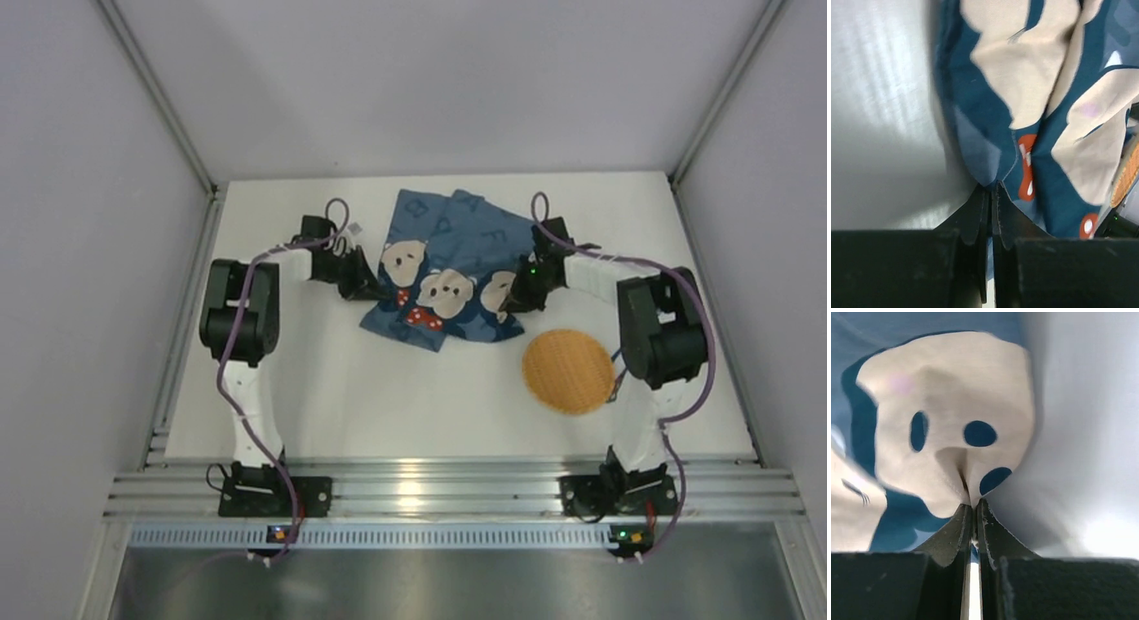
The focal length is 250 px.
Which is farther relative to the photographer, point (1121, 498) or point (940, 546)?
point (1121, 498)

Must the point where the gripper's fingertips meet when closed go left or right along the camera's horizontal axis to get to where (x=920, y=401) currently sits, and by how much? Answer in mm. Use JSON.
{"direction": "left", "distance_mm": 25}

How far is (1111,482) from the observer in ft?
0.374

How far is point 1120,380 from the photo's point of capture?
0.090m

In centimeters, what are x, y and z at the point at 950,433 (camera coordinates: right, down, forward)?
(-1.7, -1.6, 12.3)

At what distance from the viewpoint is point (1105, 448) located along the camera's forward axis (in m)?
0.106

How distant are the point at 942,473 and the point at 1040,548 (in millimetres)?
78

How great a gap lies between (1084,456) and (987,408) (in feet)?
0.157

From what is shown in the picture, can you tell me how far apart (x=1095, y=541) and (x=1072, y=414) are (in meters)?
0.075

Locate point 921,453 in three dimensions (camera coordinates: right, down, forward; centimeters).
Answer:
(-3.3, -0.7, 13.1)

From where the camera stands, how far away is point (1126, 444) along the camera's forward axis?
102 millimetres

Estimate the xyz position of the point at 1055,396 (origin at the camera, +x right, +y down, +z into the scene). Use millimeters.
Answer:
(29, -28, 103)

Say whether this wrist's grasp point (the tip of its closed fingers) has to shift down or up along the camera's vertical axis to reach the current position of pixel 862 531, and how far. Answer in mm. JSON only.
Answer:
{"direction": "down", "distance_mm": 27}

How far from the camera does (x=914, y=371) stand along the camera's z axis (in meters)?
0.114

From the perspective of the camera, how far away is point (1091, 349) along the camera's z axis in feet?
0.290

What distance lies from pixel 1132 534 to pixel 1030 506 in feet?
0.171

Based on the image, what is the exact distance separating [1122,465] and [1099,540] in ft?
0.161

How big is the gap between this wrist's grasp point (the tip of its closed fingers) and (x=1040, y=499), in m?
0.038

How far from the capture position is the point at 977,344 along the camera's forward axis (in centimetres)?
10.2

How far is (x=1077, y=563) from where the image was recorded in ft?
0.110

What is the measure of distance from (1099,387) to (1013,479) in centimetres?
6.1

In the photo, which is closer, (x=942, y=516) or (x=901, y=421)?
(x=901, y=421)

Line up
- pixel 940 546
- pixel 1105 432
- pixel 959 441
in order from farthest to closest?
pixel 959 441
pixel 1105 432
pixel 940 546

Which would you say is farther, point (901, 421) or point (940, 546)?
point (901, 421)

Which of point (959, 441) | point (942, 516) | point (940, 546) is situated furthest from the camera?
point (942, 516)

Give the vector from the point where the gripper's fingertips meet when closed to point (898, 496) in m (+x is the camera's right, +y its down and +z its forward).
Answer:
(-0.048, -0.003, 0.006)

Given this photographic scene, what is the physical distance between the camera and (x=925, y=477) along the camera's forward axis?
0.452ft
